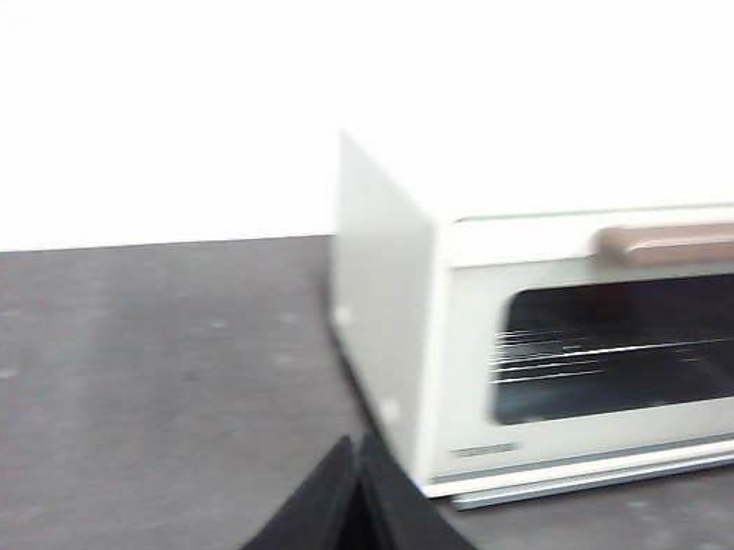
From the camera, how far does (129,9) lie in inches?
25.12

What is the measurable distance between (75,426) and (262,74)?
1.362ft

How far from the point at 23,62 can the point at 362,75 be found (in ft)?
1.123

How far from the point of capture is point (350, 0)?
684mm

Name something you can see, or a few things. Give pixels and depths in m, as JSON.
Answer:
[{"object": "flat dark grey matte table", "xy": [109, 368], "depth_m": 0.519}]

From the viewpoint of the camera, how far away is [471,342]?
1.078 feet

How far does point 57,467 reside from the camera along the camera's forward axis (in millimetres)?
414

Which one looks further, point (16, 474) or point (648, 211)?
point (16, 474)

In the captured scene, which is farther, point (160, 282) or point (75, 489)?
point (160, 282)

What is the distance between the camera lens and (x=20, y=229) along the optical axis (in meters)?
0.702

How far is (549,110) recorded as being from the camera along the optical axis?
31.68 inches

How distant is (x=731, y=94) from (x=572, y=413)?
679mm

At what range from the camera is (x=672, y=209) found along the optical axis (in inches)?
12.50

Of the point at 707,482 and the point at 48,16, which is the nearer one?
the point at 707,482

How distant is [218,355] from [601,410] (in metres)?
0.311

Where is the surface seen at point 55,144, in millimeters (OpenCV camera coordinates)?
(-324, -135, 673)

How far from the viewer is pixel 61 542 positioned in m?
0.360

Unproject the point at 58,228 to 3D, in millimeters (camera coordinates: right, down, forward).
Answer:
(-341, -51, 712)
